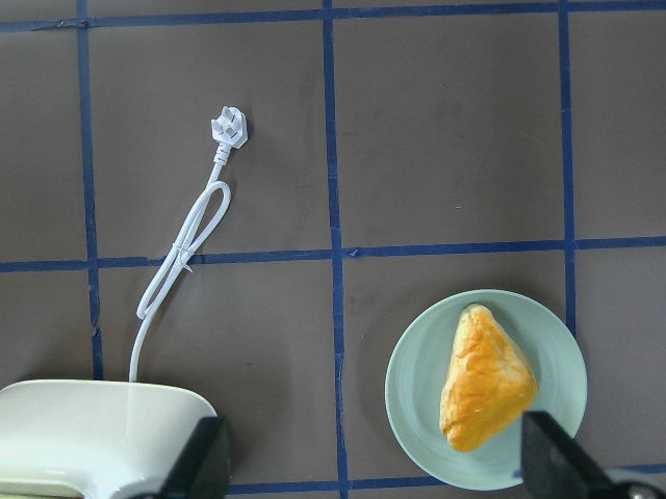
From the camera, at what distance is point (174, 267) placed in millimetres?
480

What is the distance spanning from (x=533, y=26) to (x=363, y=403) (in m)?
0.417

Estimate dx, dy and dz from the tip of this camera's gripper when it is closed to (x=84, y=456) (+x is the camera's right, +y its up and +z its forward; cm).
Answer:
(-18.7, -8.7, 17.6)

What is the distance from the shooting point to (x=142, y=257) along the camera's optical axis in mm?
488

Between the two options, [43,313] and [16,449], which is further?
[43,313]

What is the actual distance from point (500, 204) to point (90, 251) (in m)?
0.416

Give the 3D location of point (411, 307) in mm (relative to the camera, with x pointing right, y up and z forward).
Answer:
(78, -59, 492)

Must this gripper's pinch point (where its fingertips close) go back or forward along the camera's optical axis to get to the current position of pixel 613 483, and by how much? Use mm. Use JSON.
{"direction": "back", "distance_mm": 48}

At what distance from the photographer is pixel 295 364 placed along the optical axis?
49.4 cm

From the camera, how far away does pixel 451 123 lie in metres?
0.486

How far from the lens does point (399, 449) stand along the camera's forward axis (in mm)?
498

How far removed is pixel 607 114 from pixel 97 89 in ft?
1.677

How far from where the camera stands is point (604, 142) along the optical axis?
1.601 ft

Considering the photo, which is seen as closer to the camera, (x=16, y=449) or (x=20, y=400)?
(x=16, y=449)

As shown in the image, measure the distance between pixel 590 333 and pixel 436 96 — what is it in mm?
288

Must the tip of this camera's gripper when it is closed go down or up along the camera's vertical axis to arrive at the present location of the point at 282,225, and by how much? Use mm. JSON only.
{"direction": "up", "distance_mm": 82}

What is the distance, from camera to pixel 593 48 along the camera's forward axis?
0.484 meters

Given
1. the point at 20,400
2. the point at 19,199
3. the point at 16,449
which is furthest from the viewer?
the point at 19,199

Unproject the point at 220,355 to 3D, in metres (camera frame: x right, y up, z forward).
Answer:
(-0.117, -0.107, 0.492)

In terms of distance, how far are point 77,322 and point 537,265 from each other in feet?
1.543

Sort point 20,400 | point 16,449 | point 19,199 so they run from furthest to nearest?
point 19,199, point 20,400, point 16,449

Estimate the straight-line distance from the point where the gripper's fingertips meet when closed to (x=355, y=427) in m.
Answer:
0.359

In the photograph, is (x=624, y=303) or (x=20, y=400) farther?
(x=624, y=303)

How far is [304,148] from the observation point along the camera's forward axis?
0.485 m

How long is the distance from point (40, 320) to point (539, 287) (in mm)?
508

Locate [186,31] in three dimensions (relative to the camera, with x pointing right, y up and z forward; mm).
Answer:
(-147, 216, 479)

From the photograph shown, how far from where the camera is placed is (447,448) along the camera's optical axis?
1.606 ft
